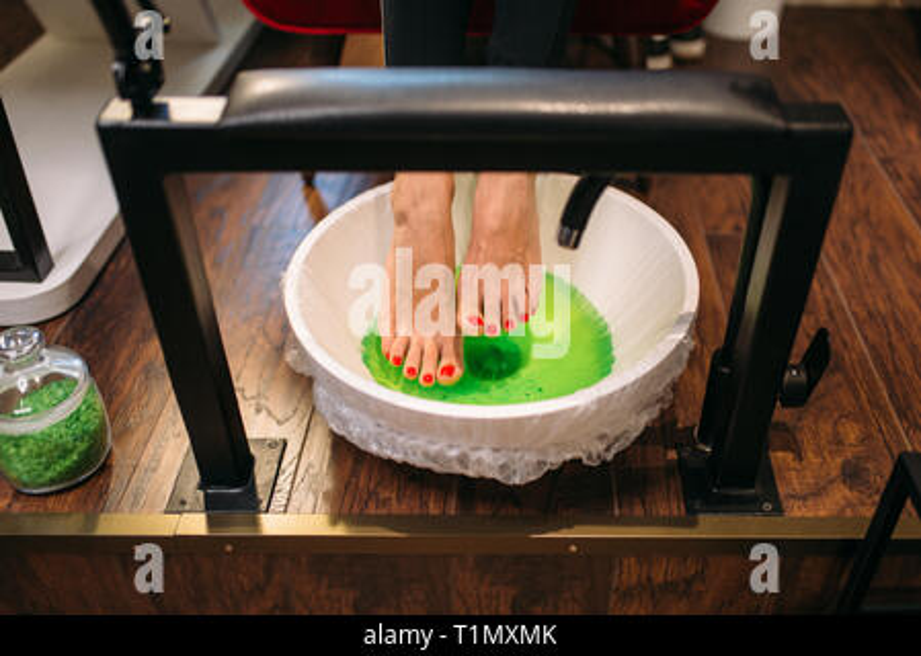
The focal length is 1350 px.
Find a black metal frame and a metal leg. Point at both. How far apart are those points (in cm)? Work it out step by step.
Black metal frame: at (481, 146), depth ≈ 104.3 cm
Metal leg: at (762, 329), depth ≈ 114.2 cm
Offset across the image ≈ 27.8 cm
Depth offset = 114.2 - 104.3 = 9.9 cm
Straight-line distance = sqrt(offset across the image^2 + depth offset^2) = sqrt(27.8^2 + 9.9^2) = 29.5 cm
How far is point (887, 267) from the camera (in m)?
1.583
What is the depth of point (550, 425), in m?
1.207
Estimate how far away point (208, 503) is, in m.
1.290
